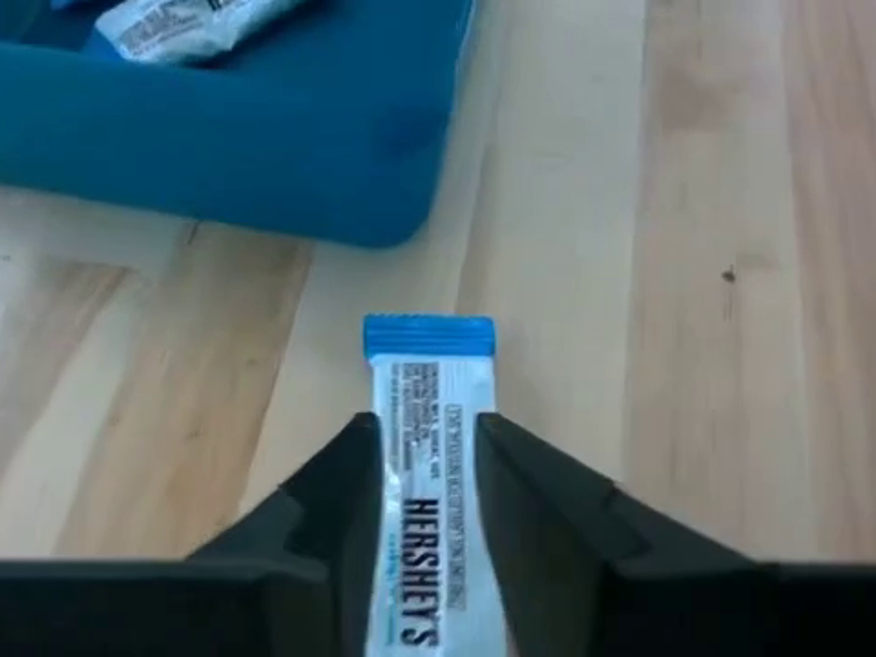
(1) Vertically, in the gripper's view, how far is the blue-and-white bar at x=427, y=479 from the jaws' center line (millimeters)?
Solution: Down by 15mm.
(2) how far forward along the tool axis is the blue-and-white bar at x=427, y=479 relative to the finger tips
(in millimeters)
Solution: About 9mm.
